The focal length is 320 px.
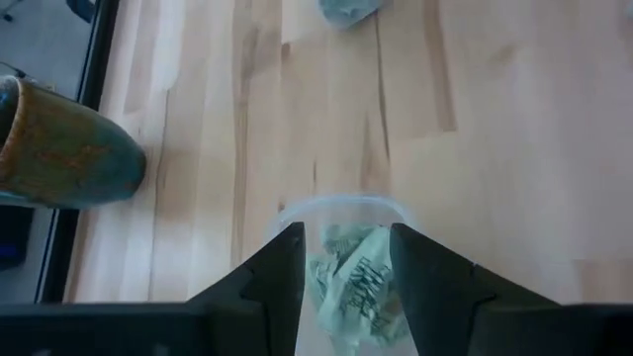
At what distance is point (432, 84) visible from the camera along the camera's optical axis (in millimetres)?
209

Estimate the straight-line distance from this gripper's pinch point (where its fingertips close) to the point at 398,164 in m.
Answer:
0.109

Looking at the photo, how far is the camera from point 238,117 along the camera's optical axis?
11.08 inches

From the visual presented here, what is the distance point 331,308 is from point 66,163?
0.781 feet

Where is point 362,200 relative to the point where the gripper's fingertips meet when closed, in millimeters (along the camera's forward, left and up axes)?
(102, -18, 7)

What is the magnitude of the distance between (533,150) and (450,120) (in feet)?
0.159

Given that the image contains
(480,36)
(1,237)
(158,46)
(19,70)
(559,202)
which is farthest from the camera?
(19,70)

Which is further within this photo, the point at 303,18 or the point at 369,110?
the point at 303,18

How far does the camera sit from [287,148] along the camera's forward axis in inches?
9.81

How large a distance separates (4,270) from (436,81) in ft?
8.526

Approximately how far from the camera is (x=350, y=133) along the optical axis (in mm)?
227

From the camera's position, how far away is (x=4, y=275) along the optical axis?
1.893 metres

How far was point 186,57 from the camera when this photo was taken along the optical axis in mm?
338

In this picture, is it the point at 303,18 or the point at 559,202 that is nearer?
the point at 559,202

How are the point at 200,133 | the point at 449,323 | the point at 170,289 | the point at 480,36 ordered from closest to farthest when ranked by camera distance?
the point at 449,323
the point at 480,36
the point at 170,289
the point at 200,133

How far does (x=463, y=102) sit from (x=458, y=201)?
0.205ft

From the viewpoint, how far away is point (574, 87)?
0.172 meters

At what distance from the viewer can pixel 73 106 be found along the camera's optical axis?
0.857 feet

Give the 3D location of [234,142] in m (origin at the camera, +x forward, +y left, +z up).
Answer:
(0.276, 0.073, 0.033)

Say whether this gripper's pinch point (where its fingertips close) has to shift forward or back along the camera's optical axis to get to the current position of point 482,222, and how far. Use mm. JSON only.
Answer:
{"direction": "forward", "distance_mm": 67}

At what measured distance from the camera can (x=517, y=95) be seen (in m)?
0.184

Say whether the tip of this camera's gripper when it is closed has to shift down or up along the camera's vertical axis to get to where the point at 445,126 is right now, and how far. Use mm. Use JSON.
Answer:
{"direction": "up", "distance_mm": 53}

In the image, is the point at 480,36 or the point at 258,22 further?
the point at 258,22

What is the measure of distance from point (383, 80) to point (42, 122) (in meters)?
0.250

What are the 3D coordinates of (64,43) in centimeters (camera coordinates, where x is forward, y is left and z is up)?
(240.9, 193.8, 105.2)

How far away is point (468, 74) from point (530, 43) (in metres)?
0.037

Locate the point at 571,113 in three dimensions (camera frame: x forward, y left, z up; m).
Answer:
(0.170, -0.135, 0.037)
